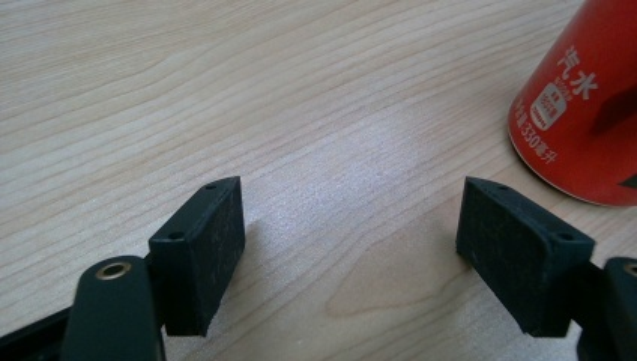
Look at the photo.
1. Camera distance of pixel column 119, row 63?
about 20.2 cm
2. What's the distance from my viewpoint to the can @ column 580, row 106?
about 14.2 cm
3. At what distance from the camera does pixel column 371, row 89 appear?
about 20.7 cm
4. Say the depth of pixel column 440, row 184.
about 17.1 cm
5. Straight-line distance, pixel column 445, row 321 to the can @ column 580, row 106?
about 11.1 cm
6. how far pixel column 371, row 89 from pixel column 214, row 236
about 15.5 cm
7. Based on this photo, what's the distance between pixel column 422, row 230 and pixel column 119, row 63?
about 20.5 cm
